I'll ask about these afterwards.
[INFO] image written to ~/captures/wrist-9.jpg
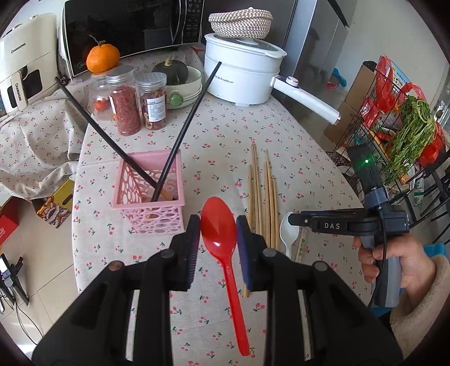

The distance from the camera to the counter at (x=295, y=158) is 37.1 centimeters.
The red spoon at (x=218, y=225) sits 11.5 centimeters from the camera.
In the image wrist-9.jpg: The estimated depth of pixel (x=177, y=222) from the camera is 20.7 centimeters.
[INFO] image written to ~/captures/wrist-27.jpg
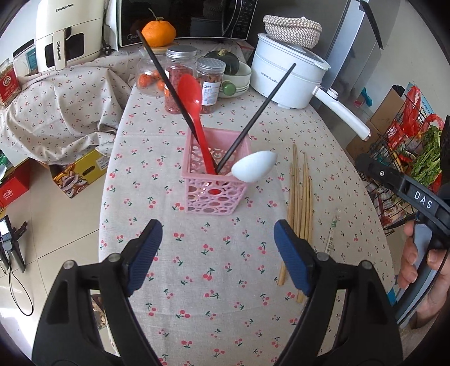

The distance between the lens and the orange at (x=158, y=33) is 26.0 centimeters.
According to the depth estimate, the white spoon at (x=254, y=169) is 13.8 centimeters from the camera.
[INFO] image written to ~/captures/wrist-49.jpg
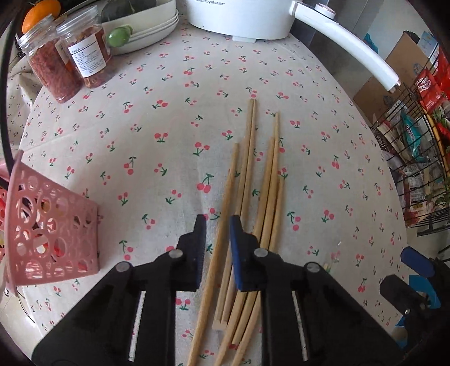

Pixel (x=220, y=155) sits 15.9 centimeters from the camera.
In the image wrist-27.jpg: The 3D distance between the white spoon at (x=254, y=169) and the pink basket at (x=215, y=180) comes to 4.4 centimeters.
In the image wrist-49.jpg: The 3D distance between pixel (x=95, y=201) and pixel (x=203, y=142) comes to 12.1 centimeters.
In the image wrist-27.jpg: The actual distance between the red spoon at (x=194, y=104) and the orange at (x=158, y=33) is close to 26.4 centimeters.
